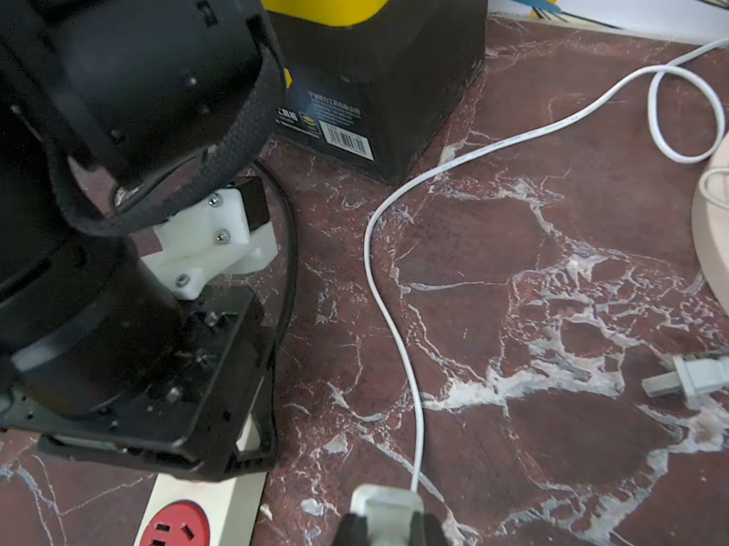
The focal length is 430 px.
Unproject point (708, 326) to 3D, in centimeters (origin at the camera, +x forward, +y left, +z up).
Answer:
(22.6, -18.8, -2.8)

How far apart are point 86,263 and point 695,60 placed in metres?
0.405

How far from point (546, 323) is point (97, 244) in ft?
0.723

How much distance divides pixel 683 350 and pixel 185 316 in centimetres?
25.0

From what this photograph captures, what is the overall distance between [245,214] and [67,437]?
0.111 metres

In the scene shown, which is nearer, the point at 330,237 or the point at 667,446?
the point at 667,446

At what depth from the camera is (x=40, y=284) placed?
12.6 cm

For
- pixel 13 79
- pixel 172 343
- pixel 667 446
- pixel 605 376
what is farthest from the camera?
pixel 605 376

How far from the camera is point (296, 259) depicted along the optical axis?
31.0 cm

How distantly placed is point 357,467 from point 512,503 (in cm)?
8.2

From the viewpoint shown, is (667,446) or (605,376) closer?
(667,446)

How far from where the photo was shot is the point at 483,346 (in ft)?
0.818

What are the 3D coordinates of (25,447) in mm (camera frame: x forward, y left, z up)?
(287, 216, -105)

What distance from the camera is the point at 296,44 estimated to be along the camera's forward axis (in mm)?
232

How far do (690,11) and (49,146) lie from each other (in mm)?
440

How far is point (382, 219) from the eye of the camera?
31.1cm

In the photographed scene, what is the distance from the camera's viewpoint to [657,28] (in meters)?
0.360

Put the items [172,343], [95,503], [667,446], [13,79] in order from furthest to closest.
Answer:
[95,503] > [667,446] > [172,343] > [13,79]

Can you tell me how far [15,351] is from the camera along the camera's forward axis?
0.427 feet

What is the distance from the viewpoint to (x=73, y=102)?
10.8 cm

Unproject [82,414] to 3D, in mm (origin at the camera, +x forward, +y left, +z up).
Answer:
(154, 97, -46)

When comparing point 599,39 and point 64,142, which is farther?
point 599,39

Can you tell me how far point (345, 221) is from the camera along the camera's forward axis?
31.7 centimetres
